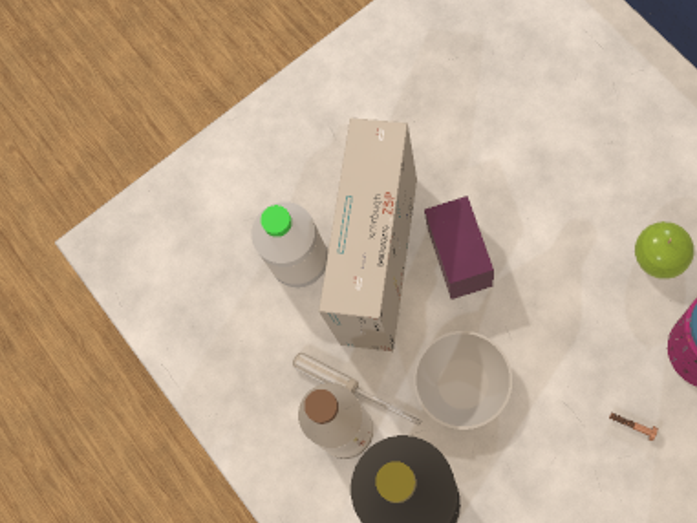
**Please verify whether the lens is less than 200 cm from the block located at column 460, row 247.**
yes

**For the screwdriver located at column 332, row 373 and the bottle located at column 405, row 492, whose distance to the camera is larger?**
That would be the screwdriver.

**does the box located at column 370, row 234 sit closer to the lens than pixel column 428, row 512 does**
no

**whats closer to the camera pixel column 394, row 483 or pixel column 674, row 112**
Pixel column 394, row 483 is nearer.

